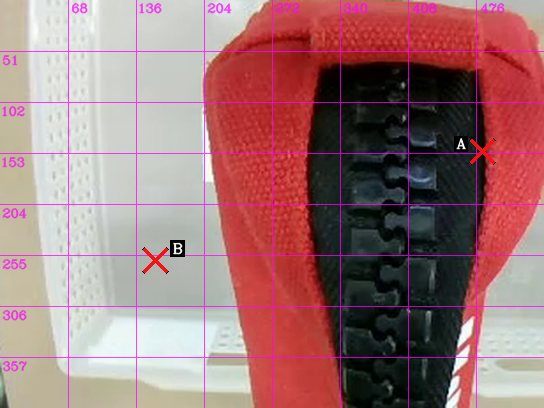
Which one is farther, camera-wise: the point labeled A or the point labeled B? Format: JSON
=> {"answer": "point labeled B"}
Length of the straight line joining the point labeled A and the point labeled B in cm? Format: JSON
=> {"answer_cm": 38.7}
